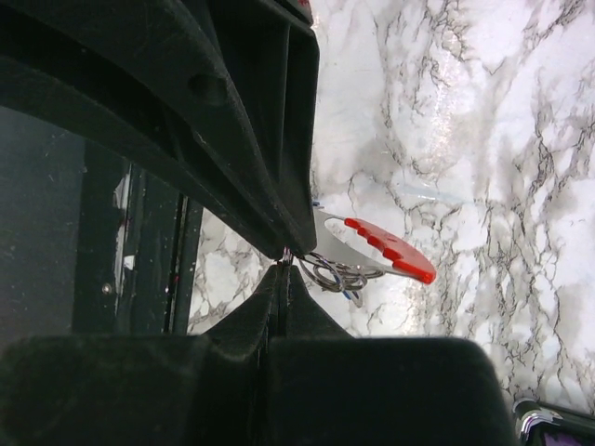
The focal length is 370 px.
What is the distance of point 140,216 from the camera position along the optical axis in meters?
0.401

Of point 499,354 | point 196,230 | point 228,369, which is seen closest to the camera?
point 228,369

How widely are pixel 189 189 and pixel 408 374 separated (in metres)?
0.095

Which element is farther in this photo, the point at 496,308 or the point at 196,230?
the point at 196,230

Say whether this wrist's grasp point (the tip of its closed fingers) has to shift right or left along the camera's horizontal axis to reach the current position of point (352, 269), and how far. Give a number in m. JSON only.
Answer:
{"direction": "right", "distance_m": 0.028}

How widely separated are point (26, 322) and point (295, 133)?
48.5 centimetres

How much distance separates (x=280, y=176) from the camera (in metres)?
0.122

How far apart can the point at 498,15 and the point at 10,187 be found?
0.552 m

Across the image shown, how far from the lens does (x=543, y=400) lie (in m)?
0.319

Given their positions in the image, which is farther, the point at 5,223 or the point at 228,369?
the point at 5,223

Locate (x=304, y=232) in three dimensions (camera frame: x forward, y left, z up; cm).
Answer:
(13.5, -0.2, -0.3)

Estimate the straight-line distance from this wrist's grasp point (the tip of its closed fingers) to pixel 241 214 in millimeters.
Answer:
38

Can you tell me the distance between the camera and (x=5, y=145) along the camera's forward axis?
43.5 centimetres

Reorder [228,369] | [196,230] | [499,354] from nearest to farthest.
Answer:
[228,369] → [499,354] → [196,230]

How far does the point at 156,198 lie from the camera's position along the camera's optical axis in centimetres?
39.6

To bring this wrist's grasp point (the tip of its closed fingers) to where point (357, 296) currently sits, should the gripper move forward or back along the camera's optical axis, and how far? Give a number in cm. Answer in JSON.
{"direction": "forward", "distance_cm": 18.8}

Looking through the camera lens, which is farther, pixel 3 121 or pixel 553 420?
pixel 3 121

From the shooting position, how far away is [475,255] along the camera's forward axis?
32.4cm

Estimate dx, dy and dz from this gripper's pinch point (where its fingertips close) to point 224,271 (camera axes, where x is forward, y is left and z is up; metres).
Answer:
(0.233, 0.073, -0.029)

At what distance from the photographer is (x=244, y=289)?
0.378m

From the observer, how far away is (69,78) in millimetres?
75

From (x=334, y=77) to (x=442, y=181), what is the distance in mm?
138

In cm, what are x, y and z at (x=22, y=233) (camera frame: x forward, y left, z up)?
(43.9, 33.7, -1.1)

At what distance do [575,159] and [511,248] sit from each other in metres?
0.089

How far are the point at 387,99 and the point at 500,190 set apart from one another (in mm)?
128

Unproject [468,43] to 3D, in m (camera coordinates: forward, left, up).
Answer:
(0.312, -0.145, 0.157)

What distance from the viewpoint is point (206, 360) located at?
3.9 centimetres
